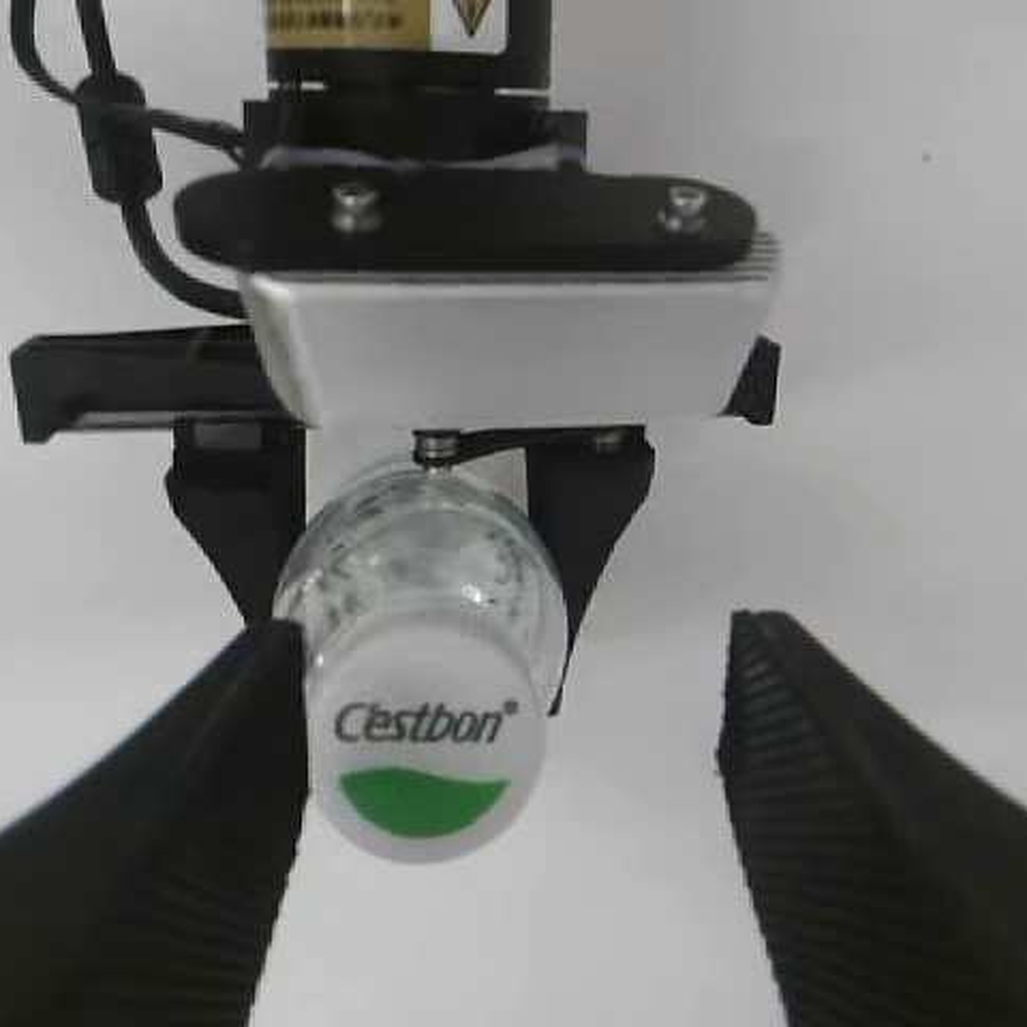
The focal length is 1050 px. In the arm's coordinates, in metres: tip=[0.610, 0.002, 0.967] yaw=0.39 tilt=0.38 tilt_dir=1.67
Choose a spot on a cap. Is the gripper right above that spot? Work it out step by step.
Cap: pixel (424, 760)
Spot straight below the gripper: (507, 661)
Gap right in the picture ~ -0.010 m
Gap up in the picture ~ -0.012 m
Picture right, in the arm's axes = (cos(yaw), sin(yaw)) = (cos(0.39), sin(0.39)) = (0.925, 0.380)
Picture up, in the arm's axes = (-sin(yaw), cos(yaw)) = (-0.380, 0.925)
Move = gap right * picture right + gap up * picture up = -0.010 * (0.925, 0.380) + (-0.012) * (-0.380, 0.925) = (-0.005, -0.015) m
New position = tip + move = (0.610, 0.002) + (-0.005, -0.015) = (0.605, -0.013) m
Length of the move = sqrt((-0.005)**2 + (-0.015)**2) = 0.016 m
Lined up (within 0.02 m)? 0.016 < 0.02, so yes
